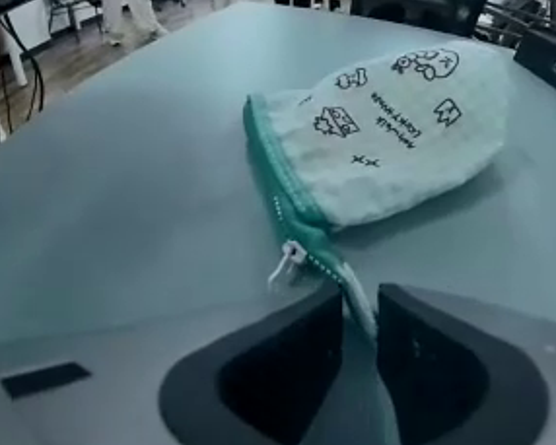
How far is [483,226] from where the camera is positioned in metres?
0.155

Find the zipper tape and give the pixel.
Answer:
(347, 288)

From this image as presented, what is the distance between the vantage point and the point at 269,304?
135 millimetres

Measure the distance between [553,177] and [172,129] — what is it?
0.315 metres

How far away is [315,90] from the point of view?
20.1 centimetres

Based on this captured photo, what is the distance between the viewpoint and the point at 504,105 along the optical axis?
5.74 inches

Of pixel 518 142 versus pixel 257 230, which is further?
pixel 518 142

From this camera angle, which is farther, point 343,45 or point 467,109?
point 343,45

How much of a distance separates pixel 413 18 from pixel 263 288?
106.2 centimetres

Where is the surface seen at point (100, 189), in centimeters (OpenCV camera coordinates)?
(-10.9, -1.5, 17.8)

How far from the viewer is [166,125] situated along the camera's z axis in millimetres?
221

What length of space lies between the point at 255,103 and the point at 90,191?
0.402 ft

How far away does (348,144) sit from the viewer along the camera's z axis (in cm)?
17.4

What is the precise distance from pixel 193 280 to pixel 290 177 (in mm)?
71

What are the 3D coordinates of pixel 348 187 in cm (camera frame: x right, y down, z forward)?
(3.8, -1.8, 15.5)

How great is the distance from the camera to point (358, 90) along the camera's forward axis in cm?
18.6

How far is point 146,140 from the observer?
20.8cm

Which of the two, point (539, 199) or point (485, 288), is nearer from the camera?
point (485, 288)
